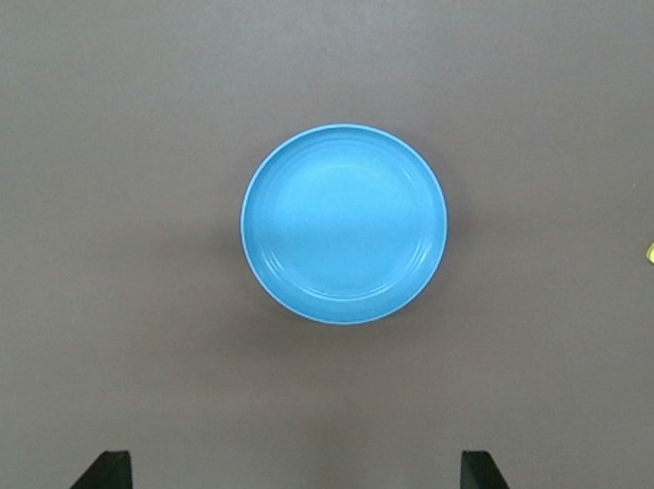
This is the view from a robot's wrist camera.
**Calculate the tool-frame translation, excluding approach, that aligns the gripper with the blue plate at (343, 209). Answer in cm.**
right by 2.0 and up by 7.0

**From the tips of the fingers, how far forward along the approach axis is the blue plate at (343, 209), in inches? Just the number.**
15.5

